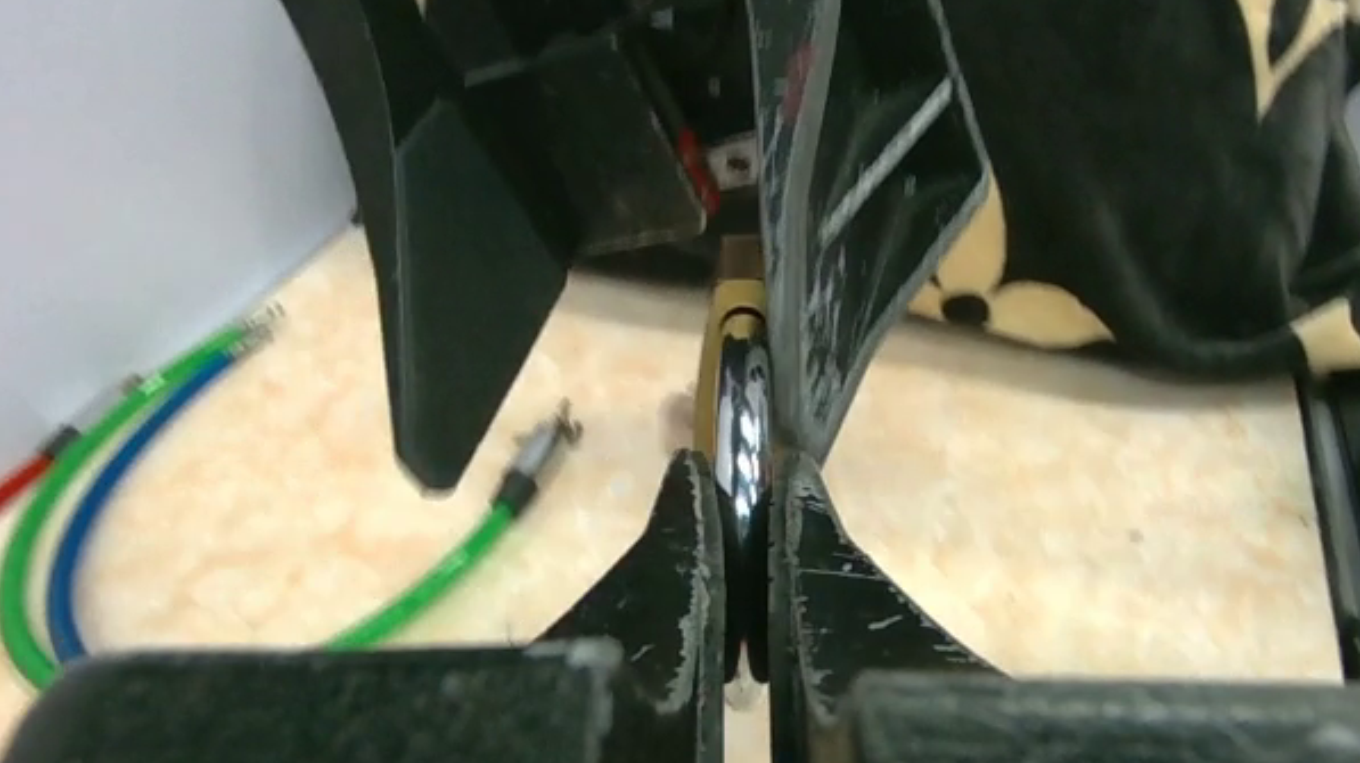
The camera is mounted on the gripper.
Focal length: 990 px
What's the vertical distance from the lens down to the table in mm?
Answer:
378mm
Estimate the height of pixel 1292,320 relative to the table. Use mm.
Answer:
39mm
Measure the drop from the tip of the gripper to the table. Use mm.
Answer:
274mm
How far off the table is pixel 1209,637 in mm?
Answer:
0mm
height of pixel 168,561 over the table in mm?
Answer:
0mm
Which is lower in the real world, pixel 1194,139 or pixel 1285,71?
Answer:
Pixel 1194,139
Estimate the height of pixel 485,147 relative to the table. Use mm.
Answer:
289mm
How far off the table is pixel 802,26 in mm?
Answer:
326mm
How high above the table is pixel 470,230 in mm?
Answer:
279mm
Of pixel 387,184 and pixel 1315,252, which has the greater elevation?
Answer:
Pixel 387,184
